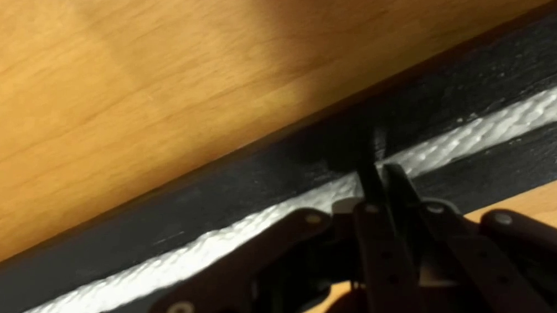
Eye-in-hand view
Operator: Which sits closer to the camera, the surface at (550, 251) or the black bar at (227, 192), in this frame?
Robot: The surface at (550, 251) sits closer.
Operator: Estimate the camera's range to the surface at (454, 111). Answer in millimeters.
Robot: Estimated at 154 mm.
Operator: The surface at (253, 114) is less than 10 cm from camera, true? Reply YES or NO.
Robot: NO
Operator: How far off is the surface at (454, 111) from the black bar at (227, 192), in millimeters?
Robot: ~100 mm
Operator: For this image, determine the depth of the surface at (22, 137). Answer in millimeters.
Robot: Approximately 241 mm.
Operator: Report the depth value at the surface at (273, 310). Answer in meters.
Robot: Somewhere near 0.106 m.
